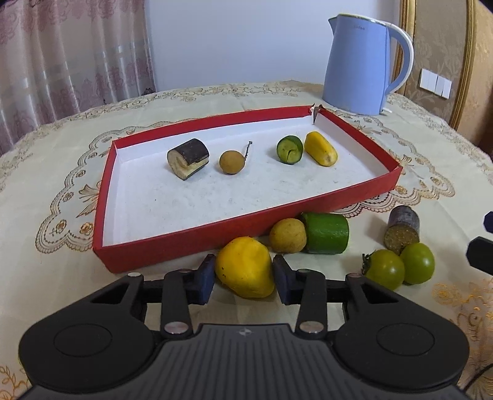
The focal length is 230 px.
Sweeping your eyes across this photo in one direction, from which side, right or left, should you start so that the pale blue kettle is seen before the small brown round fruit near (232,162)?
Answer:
right
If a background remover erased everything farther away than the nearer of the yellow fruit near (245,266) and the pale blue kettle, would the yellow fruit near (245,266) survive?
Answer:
yes
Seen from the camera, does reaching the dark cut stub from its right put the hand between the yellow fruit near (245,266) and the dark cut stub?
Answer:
no
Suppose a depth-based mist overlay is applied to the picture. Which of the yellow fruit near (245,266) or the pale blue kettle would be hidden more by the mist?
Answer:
the pale blue kettle
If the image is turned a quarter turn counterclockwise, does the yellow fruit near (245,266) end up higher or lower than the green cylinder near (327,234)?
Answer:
lower
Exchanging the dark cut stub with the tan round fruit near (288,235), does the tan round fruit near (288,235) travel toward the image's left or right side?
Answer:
right
